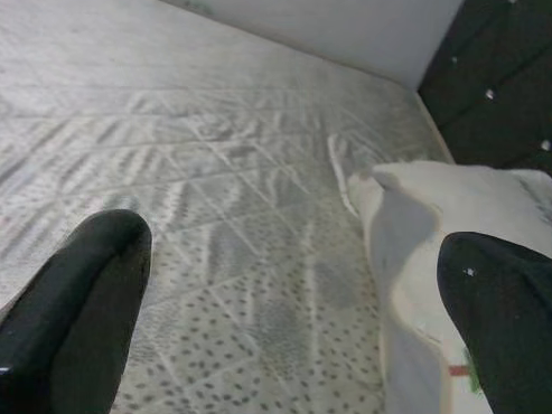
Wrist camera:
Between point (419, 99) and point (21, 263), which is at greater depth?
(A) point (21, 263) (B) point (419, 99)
(B)
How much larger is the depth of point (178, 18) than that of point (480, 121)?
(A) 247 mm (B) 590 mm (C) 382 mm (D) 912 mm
(A)
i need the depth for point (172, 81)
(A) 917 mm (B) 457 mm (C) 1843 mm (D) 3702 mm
(A)
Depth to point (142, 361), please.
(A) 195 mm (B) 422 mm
(B)
